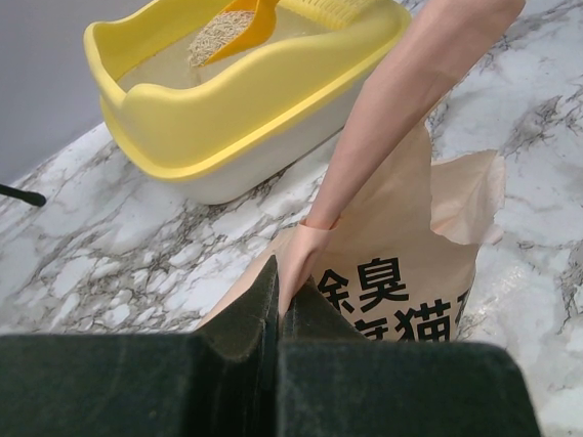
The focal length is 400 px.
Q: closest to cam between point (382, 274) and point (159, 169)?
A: point (382, 274)
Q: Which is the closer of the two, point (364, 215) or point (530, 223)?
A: point (364, 215)
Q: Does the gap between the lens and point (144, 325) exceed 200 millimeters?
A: yep
